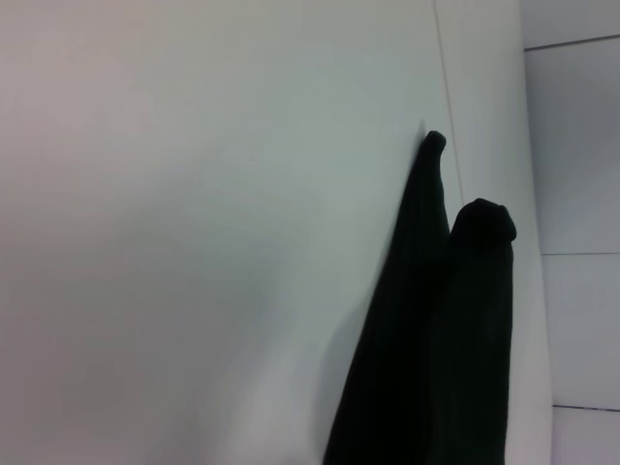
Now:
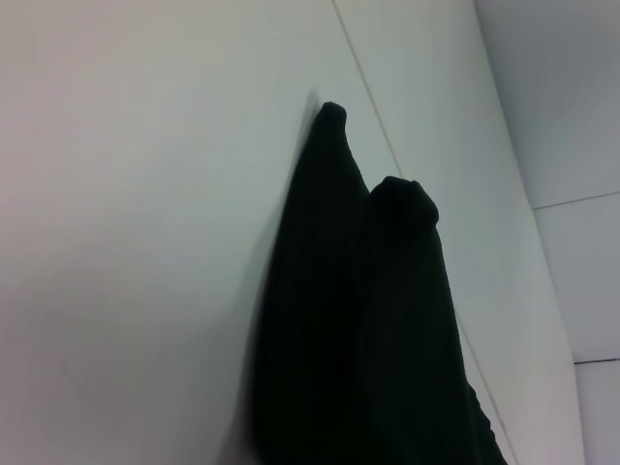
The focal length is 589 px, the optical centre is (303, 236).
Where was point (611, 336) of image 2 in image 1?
[591, 386]
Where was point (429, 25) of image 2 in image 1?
[492, 76]
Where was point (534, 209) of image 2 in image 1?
[542, 255]
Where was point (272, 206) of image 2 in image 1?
[392, 207]
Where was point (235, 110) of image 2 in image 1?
[382, 131]
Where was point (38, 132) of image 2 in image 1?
[306, 132]
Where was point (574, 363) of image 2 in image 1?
[553, 406]
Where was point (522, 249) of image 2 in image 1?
[529, 288]
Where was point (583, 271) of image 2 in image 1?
[576, 320]
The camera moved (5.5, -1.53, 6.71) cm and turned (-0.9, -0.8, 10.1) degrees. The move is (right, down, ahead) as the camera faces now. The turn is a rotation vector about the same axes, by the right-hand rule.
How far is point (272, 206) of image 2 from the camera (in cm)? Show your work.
In image 1: (392, 207)
Lens distortion: small
Without the rotation = (392, 207) rotated by (0.9, 0.8, -10.1) degrees = (393, 182)
Parallax in x = 393 - 272 = 121 px
Pixels from centre = 393 - 303 = 90 px
Depth = (focal length · move right - pixels from centre · move ahead) / parallax = (589 · 5.5 - 90 · 6.71) / 121 = (3239.5 - 603.9) / 121 = 2635.6 / 121 = 21.8 cm
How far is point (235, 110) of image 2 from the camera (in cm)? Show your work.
In image 1: (382, 131)
Lens distortion: small
Without the rotation = (382, 131) rotated by (0.9, 0.8, -10.1) degrees = (370, 108)
Parallax in x = 370 - 235 = 135 px
Pixels from centre = 370 - 303 = 67 px
Depth = (focal length · move right - pixels from centre · move ahead) / parallax = (589 · 5.5 - 67 · 6.71) / 135 = (3239.5 - 449.57) / 135 = 2789.93 / 135 = 20.7 cm
